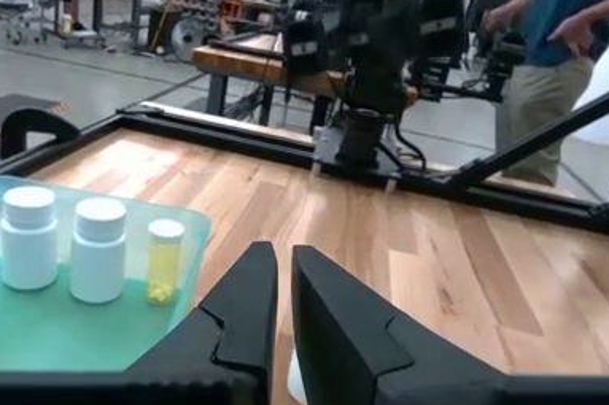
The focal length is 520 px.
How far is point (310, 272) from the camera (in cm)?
9.4
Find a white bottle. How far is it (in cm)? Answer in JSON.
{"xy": [31, 208], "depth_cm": 36.9}
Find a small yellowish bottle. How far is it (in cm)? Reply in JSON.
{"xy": [164, 227], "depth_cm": 38.6}
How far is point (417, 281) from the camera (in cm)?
50.3
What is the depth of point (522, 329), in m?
0.452
